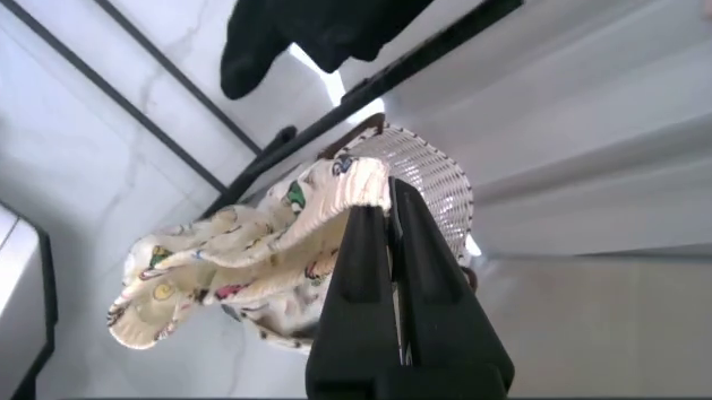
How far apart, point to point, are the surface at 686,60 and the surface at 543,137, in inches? 11.1 in
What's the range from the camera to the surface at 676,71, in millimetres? 632 mm
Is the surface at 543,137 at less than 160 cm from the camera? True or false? true
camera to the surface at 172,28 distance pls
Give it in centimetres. 85.2 cm
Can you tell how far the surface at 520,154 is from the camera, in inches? 36.0 in
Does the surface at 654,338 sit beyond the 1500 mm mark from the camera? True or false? false
